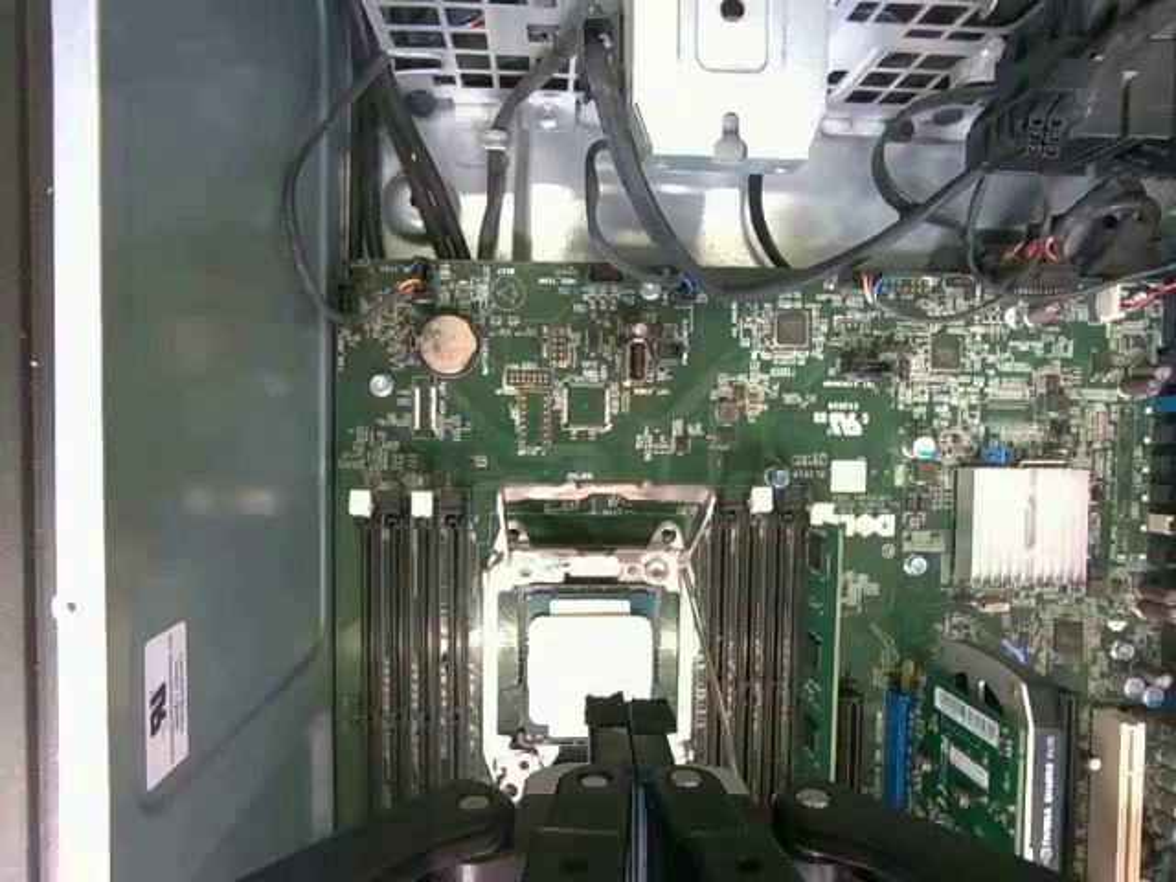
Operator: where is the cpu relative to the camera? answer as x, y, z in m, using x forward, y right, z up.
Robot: (0.257, 0.000, -0.079)
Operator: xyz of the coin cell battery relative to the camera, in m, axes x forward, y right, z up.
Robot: (0.253, -0.049, 0.039)
